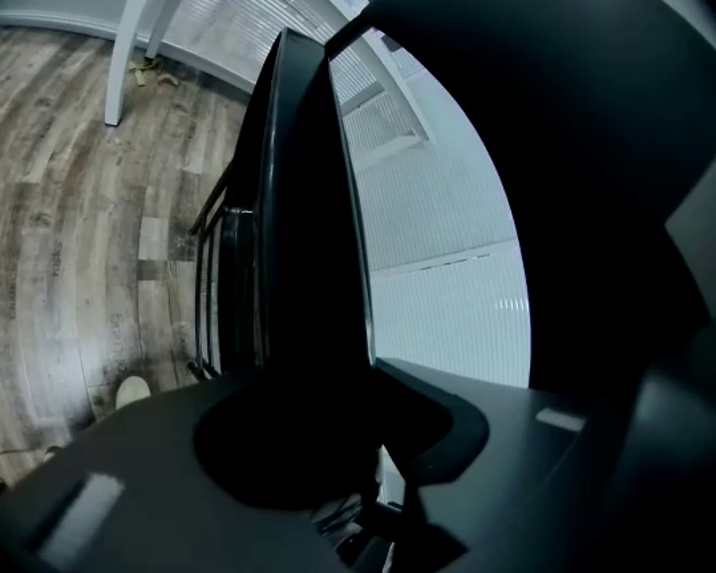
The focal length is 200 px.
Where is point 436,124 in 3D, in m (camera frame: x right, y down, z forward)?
(0.447, -0.852, 0.846)

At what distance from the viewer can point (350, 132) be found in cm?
114.6

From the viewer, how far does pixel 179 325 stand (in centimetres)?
50.0

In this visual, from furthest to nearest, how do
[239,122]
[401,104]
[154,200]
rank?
[239,122] > [401,104] > [154,200]

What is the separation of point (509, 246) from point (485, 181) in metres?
0.32

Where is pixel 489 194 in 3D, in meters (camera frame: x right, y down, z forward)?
(0.611, -0.399, 0.780)

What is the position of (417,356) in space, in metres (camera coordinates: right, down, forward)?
(0.316, 0.373, 1.032)

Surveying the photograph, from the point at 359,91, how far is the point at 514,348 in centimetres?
167.9

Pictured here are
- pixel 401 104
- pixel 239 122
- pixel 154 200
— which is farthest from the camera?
pixel 239 122

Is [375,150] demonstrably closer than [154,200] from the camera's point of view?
No

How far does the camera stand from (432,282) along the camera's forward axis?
0.96 metres

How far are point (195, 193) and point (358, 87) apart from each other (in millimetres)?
1171

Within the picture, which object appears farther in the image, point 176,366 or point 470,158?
point 470,158

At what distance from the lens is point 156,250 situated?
44.7 centimetres

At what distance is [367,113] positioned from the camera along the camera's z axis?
1059 millimetres

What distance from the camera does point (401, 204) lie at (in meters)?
1.00

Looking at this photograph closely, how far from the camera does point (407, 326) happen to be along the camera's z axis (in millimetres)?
1051

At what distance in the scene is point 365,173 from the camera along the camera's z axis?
1097 mm

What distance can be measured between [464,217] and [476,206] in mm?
74

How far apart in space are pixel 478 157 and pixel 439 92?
0.49 m

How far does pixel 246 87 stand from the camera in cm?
71.7

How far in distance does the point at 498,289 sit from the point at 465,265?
0.598 feet

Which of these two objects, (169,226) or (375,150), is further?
(375,150)
